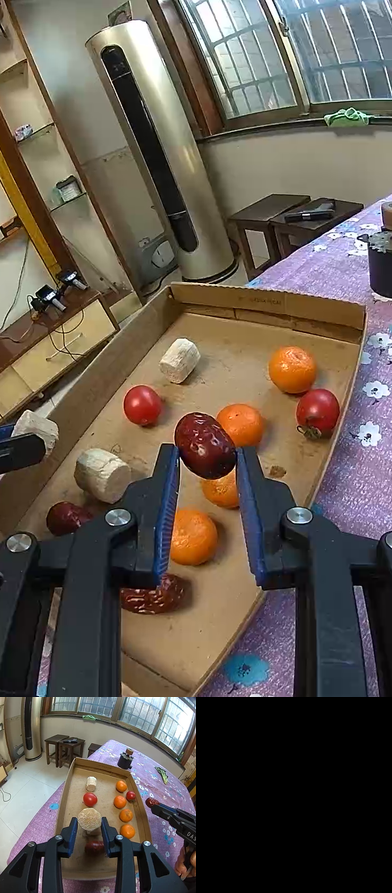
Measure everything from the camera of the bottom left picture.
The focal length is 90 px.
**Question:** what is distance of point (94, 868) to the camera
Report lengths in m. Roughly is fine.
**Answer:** 0.14 m.

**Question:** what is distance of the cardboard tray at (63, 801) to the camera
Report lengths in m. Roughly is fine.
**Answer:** 0.18 m.

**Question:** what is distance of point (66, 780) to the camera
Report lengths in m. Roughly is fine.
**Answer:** 0.20 m.

